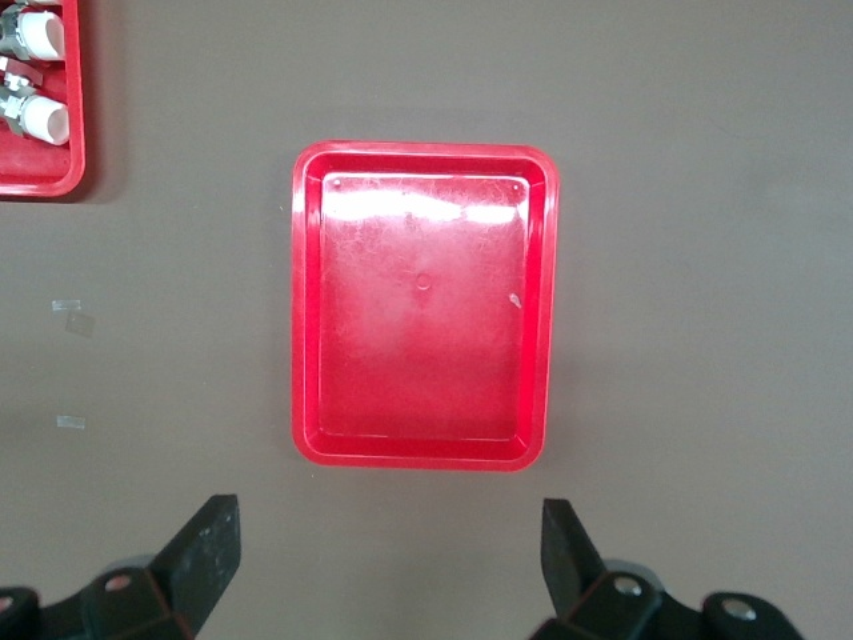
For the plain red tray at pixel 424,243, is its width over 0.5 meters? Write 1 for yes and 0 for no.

0

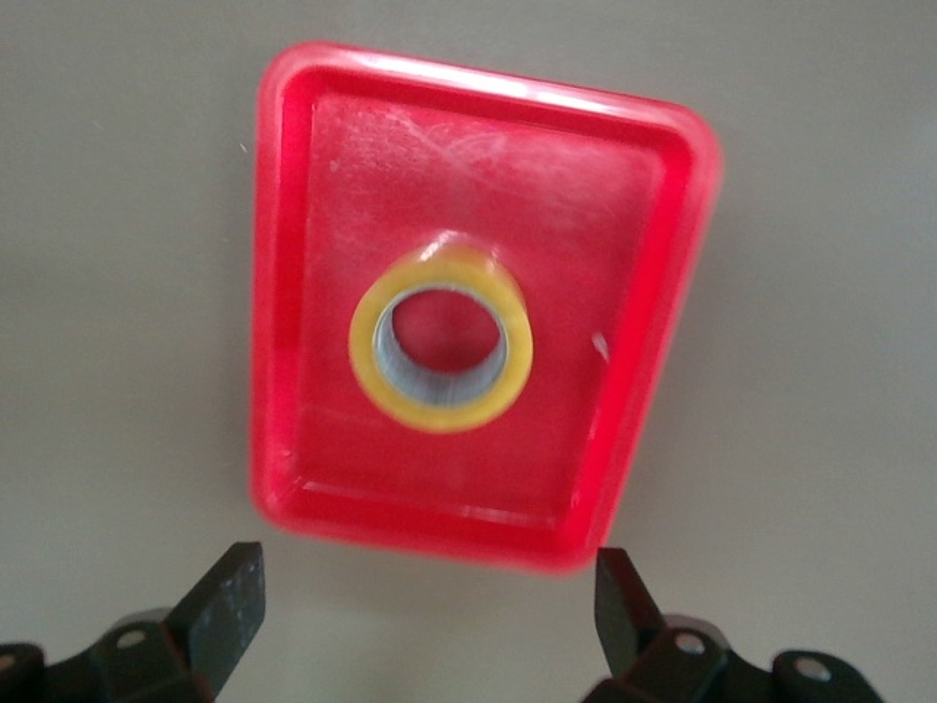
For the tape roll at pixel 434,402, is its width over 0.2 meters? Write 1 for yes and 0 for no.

0

